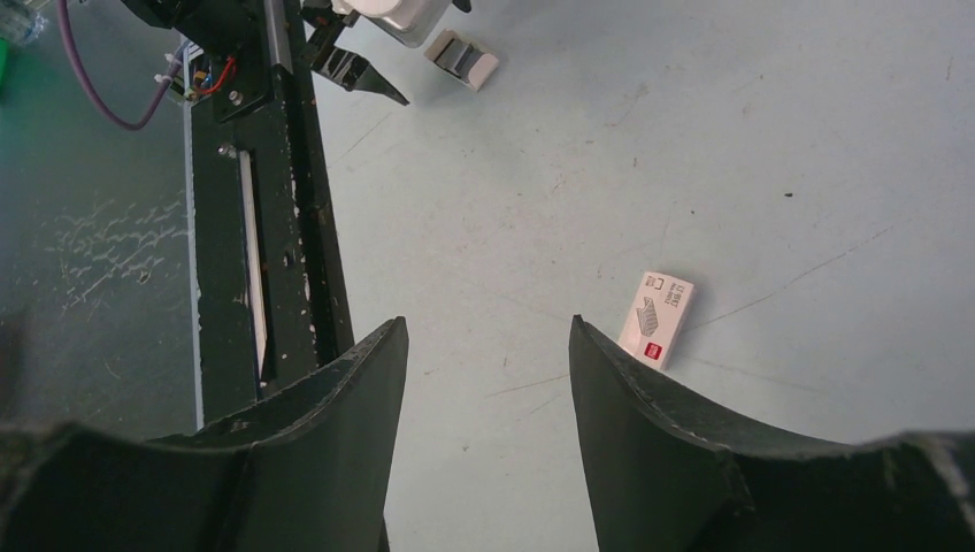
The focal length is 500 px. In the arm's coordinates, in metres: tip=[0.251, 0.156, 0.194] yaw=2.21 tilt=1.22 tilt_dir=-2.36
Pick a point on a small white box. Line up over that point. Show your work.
Small white box: pixel (654, 319)
Spot straight below the gripper: (586, 383)
Gap right in the picture ≈ 0.045 m
Gap up in the picture ≈ 0.034 m
Picture right, in the arm's axes = (cos(yaw), sin(yaw)) = (cos(2.21), sin(2.21)) = (-0.597, 0.803)
Picture up, in the arm's axes = (-sin(yaw), cos(yaw)) = (-0.803, -0.597)
Move = gap right · picture right + gap up · picture up = 0.045 · (-0.597, 0.803) + 0.034 · (-0.803, -0.597) = (-0.054, 0.016) m
New position = tip + move = (0.251, 0.156) + (-0.054, 0.016) = (0.197, 0.172) m
Distance to move = √((-0.054)² + 0.016²) = 0.056 m
Lined up to begin with (within 0.02 m)? 0.056 ≥ 0.02, so no
